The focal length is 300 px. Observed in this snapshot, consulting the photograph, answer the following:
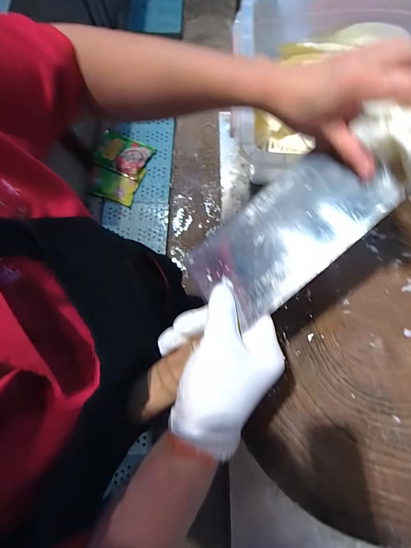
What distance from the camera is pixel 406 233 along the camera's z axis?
380mm

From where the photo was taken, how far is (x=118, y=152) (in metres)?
1.260

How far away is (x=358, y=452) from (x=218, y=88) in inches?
16.12

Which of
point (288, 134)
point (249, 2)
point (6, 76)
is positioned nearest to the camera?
point (6, 76)

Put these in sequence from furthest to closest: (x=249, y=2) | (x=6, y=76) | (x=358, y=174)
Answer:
(x=249, y=2), (x=358, y=174), (x=6, y=76)

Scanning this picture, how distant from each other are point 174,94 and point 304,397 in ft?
1.184

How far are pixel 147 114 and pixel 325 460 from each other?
1.381 feet

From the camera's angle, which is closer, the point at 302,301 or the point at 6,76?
the point at 6,76

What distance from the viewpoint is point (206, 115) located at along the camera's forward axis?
1.260 m

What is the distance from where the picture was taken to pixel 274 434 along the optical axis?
362mm

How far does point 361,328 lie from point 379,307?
3.6cm

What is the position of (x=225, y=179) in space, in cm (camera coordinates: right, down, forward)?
(3.7, -17.5, 51.4)

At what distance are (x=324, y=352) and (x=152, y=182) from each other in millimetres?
1116

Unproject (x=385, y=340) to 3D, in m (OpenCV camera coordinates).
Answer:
(0.217, 0.074, 0.369)

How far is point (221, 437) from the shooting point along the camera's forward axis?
0.770 feet

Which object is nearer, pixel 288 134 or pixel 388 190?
pixel 388 190

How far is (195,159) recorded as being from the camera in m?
1.295

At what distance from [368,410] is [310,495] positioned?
0.351 feet

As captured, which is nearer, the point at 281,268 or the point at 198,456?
the point at 198,456

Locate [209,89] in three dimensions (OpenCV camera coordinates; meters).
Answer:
(0.005, -0.174, 0.251)

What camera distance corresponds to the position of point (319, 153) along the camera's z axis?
275mm

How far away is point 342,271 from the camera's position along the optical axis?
37.7 centimetres

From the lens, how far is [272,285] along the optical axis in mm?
262
